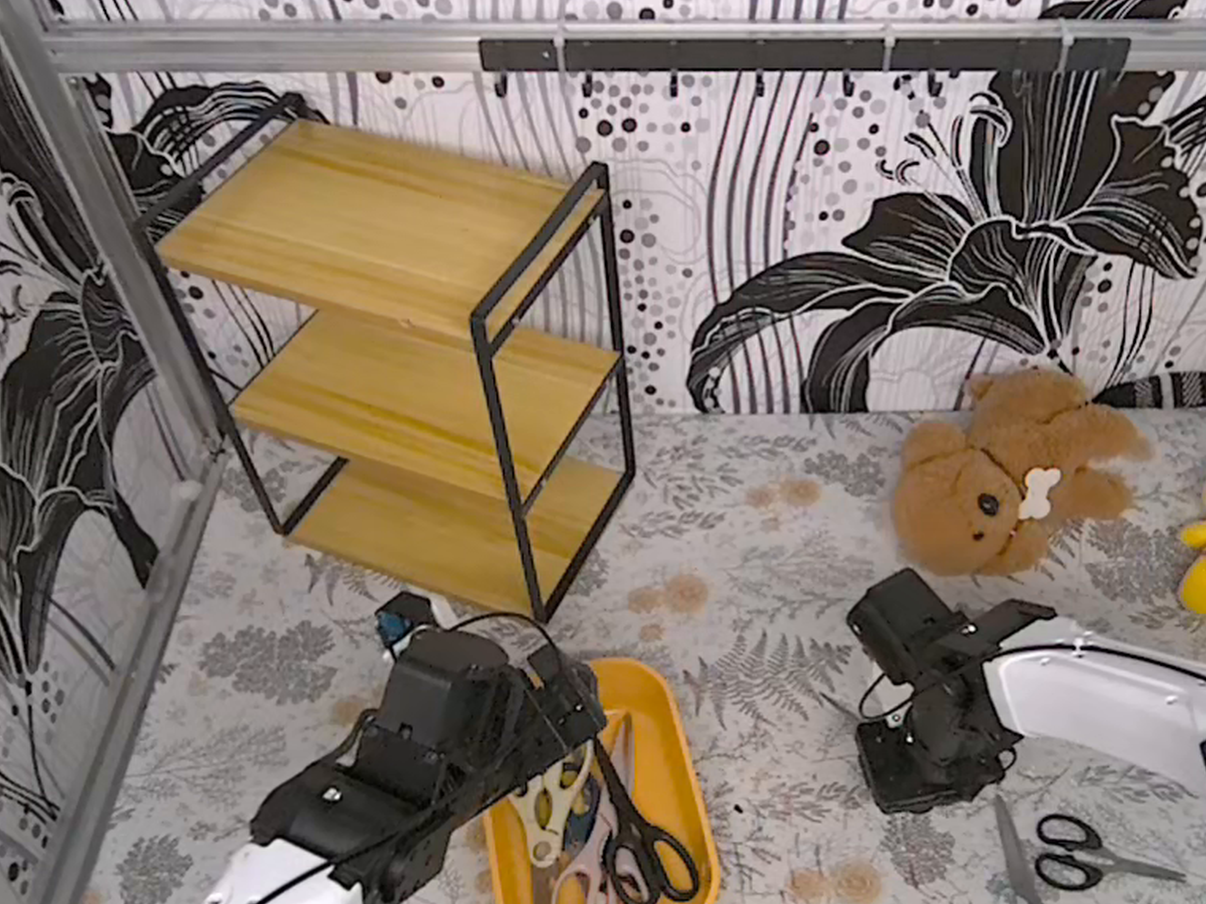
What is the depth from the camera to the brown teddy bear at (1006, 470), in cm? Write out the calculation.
Opposite edges: (896, 533), (1116, 408)
Physical size ~ 23.1 cm
Size in the image = sqrt((1116 - 896)**2 + (533 - 408)**2) = 253 px
Focal length ~ 1160 px
Distance = focal length * physical size / size in the image = 1160 * 23.1 / 253 = 105.9 cm
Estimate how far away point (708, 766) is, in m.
0.98
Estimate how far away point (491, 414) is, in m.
0.85
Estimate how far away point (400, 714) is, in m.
0.62
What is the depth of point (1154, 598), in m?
1.08
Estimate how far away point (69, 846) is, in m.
0.99
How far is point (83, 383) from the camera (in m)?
1.05
